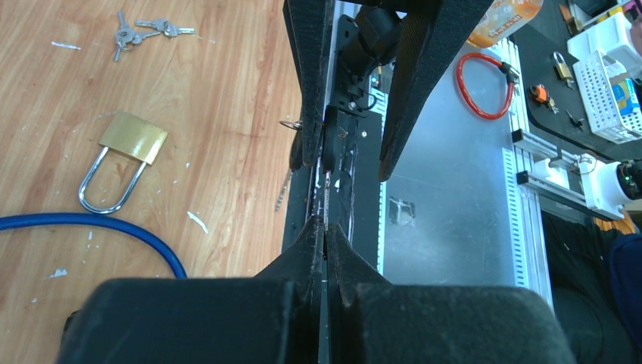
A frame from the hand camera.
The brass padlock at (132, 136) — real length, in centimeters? 11.4 cm
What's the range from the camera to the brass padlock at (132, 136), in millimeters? 366 mm
